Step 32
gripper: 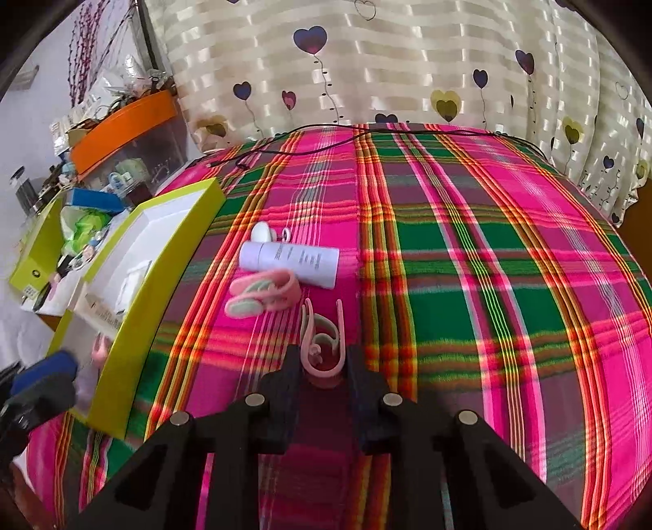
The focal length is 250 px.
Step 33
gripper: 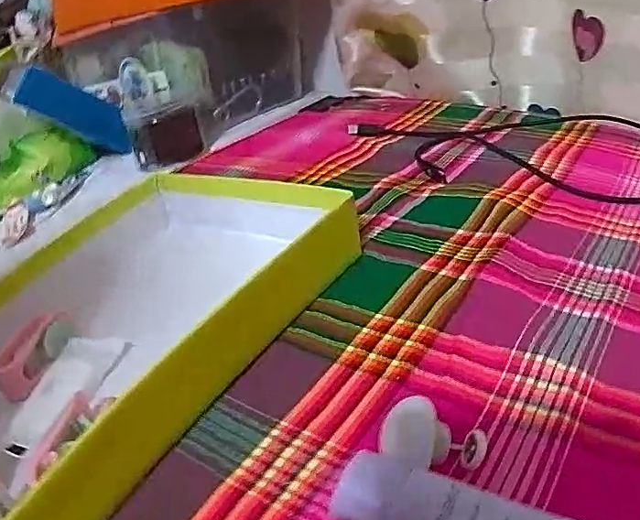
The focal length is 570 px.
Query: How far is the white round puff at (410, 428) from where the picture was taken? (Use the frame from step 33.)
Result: The depth is 15.3 cm.
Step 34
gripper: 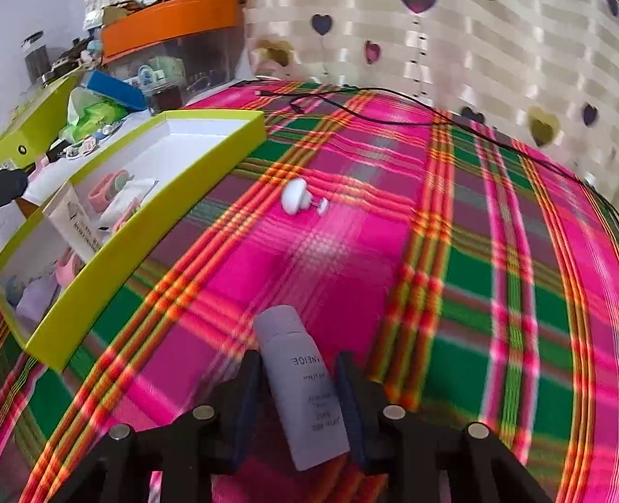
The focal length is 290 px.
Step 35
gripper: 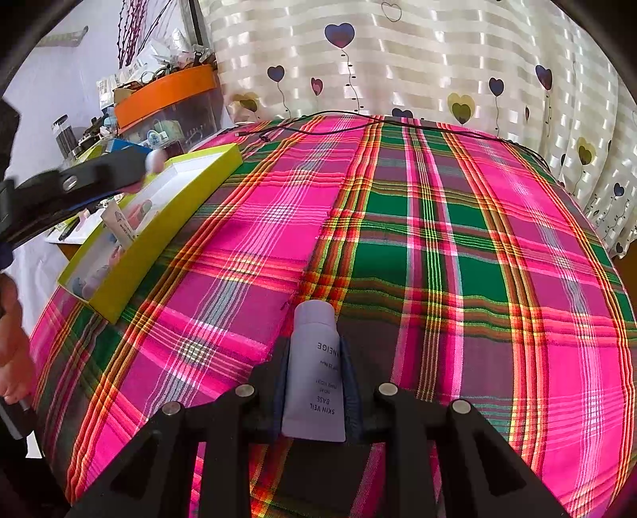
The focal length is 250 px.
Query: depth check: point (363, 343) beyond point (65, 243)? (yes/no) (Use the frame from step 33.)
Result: no
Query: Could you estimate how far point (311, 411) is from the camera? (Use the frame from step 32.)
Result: It's about 11.4 cm away.
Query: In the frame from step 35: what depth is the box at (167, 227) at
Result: About 21.2 cm from the camera.
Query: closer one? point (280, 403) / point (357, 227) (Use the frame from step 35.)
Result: I'd say point (280, 403).
